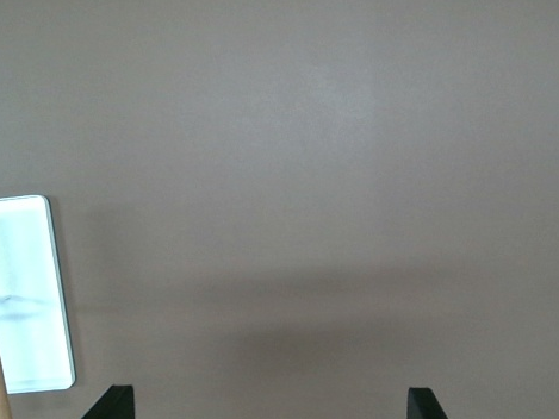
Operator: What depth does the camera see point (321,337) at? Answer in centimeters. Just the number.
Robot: 55.1
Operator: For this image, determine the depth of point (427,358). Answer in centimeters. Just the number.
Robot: 54.3
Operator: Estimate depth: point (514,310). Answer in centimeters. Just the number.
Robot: 53.0
